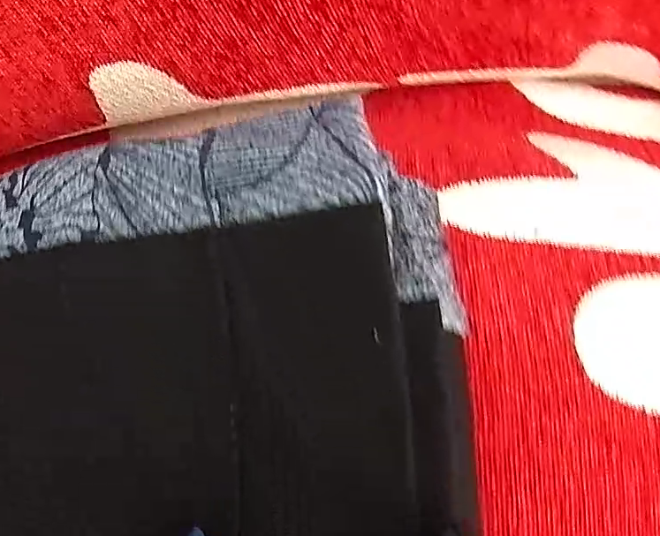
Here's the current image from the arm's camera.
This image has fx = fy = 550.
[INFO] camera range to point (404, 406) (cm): 13.3
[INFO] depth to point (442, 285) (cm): 16.6
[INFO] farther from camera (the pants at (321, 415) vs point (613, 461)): point (613, 461)
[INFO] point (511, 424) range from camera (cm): 18.2
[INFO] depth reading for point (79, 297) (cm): 15.5
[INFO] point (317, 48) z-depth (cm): 21.7
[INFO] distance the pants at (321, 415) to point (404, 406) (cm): 2.1
